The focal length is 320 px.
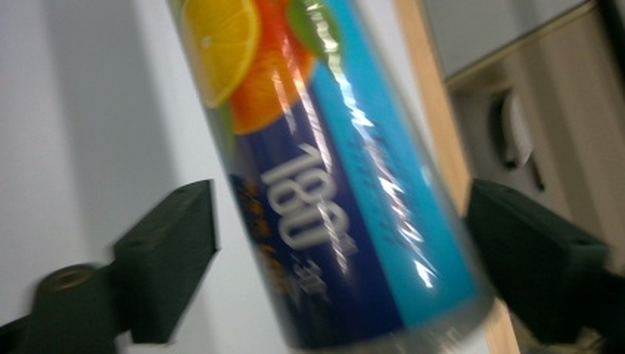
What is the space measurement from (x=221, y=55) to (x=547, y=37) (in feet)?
4.499

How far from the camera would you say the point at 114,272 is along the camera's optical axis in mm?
63

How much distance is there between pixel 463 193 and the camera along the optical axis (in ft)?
1.420

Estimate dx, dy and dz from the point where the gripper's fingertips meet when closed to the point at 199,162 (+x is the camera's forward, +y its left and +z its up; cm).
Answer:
(13.4, 9.5, 1.7)

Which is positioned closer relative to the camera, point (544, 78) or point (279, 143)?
point (279, 143)

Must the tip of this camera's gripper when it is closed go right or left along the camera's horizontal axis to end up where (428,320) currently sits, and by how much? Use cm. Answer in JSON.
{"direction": "right", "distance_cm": 2.1}

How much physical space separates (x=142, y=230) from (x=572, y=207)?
136.9 cm

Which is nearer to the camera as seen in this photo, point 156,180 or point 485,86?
point 156,180

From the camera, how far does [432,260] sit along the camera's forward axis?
0.085 meters

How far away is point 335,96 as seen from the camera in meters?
0.088

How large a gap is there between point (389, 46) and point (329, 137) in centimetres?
35.3

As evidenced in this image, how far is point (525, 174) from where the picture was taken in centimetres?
157.1

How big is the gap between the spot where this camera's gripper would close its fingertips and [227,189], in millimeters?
161

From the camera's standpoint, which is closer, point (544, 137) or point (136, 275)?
point (136, 275)

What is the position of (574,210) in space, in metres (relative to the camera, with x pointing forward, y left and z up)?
(1.075, -0.887, -0.114)

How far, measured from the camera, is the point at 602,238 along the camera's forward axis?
1.020m

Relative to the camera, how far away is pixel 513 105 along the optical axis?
1.458 m

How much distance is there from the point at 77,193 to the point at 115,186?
0.021m

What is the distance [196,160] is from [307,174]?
7.15 inches

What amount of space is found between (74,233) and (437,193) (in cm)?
21.3

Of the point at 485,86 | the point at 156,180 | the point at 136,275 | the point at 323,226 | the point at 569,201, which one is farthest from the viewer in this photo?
the point at 485,86

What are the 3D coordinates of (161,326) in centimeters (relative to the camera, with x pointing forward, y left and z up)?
(6.7, 3.2, -3.2)

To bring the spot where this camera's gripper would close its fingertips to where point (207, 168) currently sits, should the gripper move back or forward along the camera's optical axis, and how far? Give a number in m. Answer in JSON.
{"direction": "forward", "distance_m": 0.136}

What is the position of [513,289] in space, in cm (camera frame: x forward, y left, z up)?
(7.6, -4.8, -2.7)

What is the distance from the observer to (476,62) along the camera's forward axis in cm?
126.2

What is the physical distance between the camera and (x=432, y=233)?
87 mm

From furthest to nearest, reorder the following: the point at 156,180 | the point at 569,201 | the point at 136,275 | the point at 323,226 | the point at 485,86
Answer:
the point at 485,86 → the point at 569,201 → the point at 156,180 → the point at 323,226 → the point at 136,275
